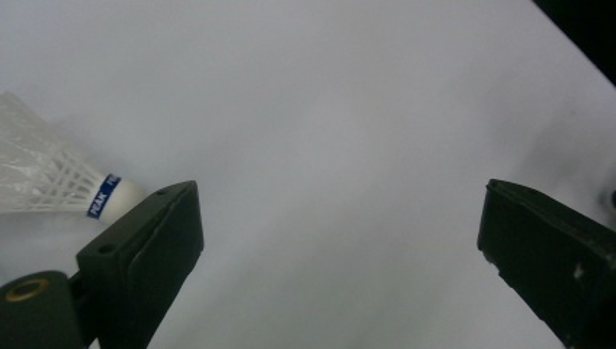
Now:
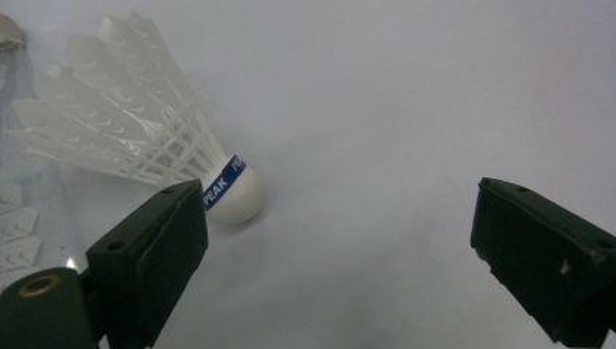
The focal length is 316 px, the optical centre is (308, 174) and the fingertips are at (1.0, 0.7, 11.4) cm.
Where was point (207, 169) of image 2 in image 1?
[88, 188]
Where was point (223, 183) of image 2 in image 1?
[103, 196]
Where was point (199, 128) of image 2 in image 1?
[73, 162]
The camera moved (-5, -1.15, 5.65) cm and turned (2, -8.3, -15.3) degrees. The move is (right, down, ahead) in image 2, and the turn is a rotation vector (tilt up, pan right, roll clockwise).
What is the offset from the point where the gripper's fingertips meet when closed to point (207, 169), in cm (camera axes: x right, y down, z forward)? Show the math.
Match in image 1: (88, 188)
Lens distortion: small
Without the rotation = (88, 188) rotated by (-2, 8.3, 15.3) degrees = (152, 149)
Shift in x = 152 − 207 = -55 px
Pixels from centre = 152 − 308 = -156 px
Depth = (focal length × move right − pixels from centre × move ahead) ÷ shift = (316 × (-5) − (-156) × 5.65) ÷ (-55) = (-1580 − (-881.4)) ÷ (-55) = -698.6 ÷ (-55) = 12.7 cm
Right of the camera = (x − centre x) × depth ÷ focal length = (207 − 308) × 12.7 ÷ 316 = -4.1 cm
Down from the camera = (y − centre y) × depth ÷ focal length = (169 − 174) × 12.7 ÷ 316 = -0.2 cm
Offset = (right, down, depth) − fingertips = (-4.1, -0.2, 12.7) − (1.0, 0.7, 11.4) = (-5.1, -0.9, 1.3) cm
Would the fingertips close on that exact spot? no
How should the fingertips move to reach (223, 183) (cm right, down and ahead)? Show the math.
Match in image 1: (103, 196)
Lens distortion: small
Without the rotation = (103, 196) rotated by (-2, 8.3, 15.3) degrees = (162, 160)
Shift in x = 162 − 223 = -61 px
Pixels from centre = 162 − 308 = -146 px
Depth = (focal length × move right − pixels from centre × move ahead) ÷ shift = (316 × (-5) − (-146) × 5.65) ÷ (-61) = (-1580 − (-824.9)) ÷ (-61) = -755.1 ÷ (-61) = 12.4 cm
Right of the camera = (x − centre x) × depth ÷ focal length = (223 − 308) × 12.4 ÷ 316 = -3.3 cm
Down from the camera = (y − centre y) × depth ÷ focal length = (183 − 174) × 12.4 ÷ 316 = 0.4 cm
Offset = (right, down, depth) − fingertips = (-3.3, 0.4, 12.4) − (1.0, 0.7, 11.4) = (-4.3, -0.3, 1.0) cm
Would the fingertips close on that exact spot? maybe
